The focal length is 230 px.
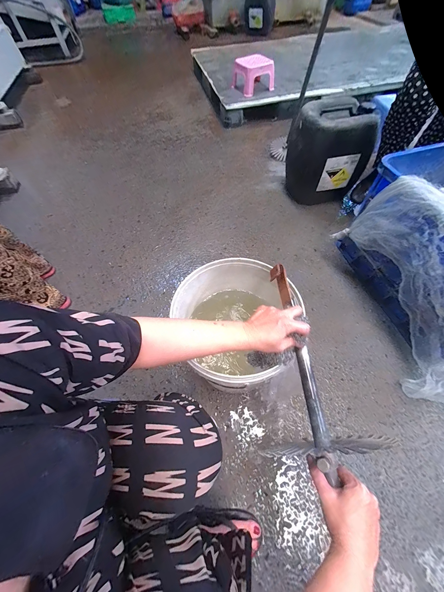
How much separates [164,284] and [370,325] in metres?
0.834

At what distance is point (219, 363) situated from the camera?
1.947ft

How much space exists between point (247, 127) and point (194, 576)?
2253 millimetres

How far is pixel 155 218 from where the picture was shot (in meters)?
1.224

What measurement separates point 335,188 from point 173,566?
1391 millimetres

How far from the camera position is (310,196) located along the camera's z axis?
121.3 cm

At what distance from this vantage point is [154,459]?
26.8 cm

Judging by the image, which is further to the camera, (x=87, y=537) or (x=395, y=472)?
(x=395, y=472)

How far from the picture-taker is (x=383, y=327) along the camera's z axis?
85.3 centimetres

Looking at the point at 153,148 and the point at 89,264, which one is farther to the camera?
the point at 153,148

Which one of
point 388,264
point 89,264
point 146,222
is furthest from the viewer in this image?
point 146,222

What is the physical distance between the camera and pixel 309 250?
1.060 m

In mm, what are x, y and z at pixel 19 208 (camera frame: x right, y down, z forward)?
(-1166, -506, 1312)

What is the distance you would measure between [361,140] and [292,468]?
1.289 meters

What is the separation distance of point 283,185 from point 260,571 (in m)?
1.588

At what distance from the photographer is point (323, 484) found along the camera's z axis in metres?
0.335

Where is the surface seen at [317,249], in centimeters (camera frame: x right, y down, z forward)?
(44.9, -22.0, 106.7)

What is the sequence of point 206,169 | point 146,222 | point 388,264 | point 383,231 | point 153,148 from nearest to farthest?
1. point 383,231
2. point 388,264
3. point 146,222
4. point 206,169
5. point 153,148

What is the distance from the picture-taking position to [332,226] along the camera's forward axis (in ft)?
3.764

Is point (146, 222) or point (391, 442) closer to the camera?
point (391, 442)

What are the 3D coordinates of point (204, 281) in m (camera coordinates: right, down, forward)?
(-0.048, -0.040, 0.621)

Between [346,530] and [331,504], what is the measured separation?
0.029 metres

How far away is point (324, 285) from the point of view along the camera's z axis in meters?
0.959
